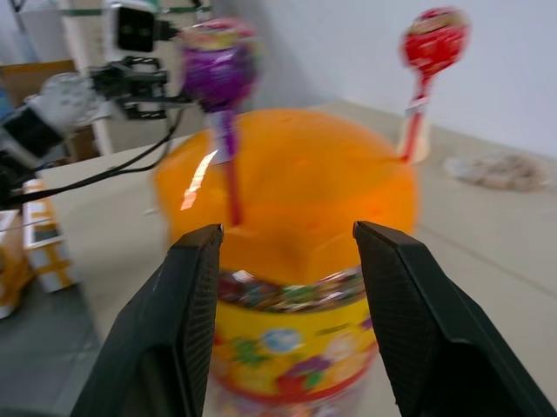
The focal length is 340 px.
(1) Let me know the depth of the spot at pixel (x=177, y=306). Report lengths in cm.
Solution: 6.1 cm.
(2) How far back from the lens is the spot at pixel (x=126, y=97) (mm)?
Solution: 320 mm.
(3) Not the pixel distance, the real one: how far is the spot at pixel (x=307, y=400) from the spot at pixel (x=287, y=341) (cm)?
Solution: 5.4 cm.
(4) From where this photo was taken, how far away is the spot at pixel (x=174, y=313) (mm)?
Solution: 60 mm.
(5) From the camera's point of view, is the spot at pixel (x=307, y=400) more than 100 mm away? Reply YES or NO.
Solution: YES.
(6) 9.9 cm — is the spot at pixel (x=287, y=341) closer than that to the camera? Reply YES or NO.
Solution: NO.
